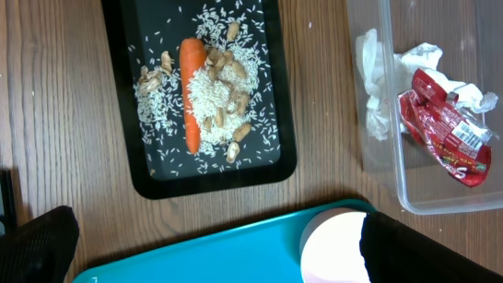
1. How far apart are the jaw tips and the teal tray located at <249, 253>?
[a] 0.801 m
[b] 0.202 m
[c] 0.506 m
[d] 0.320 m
d
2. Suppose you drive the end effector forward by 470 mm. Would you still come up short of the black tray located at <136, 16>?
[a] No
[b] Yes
a
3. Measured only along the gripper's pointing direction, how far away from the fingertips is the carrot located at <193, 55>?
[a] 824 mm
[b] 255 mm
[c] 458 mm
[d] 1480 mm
b
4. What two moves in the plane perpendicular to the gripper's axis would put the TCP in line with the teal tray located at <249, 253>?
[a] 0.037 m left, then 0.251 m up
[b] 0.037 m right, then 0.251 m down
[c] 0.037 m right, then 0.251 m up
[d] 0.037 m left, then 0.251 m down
b
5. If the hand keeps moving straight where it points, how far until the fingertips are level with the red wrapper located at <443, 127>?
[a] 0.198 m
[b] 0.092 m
a
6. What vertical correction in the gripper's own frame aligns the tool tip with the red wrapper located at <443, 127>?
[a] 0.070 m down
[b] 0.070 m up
a
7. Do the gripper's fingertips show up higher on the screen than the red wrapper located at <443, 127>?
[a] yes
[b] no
b
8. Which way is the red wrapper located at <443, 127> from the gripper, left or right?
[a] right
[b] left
a
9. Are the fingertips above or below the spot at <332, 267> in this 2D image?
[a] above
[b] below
a
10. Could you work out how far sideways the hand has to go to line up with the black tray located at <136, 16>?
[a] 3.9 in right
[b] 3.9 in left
b
